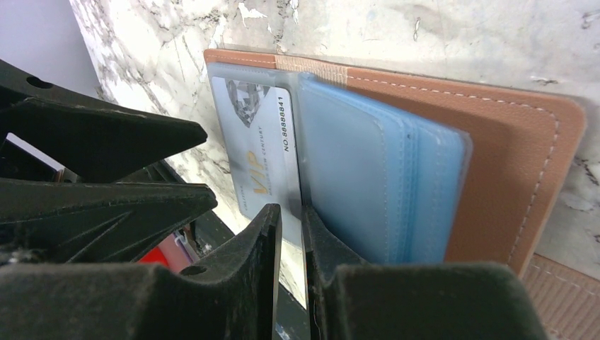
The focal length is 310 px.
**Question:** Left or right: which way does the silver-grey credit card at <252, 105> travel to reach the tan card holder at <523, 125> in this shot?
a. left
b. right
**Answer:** b

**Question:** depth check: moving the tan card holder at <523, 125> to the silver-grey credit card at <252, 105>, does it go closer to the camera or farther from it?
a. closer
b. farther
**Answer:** b

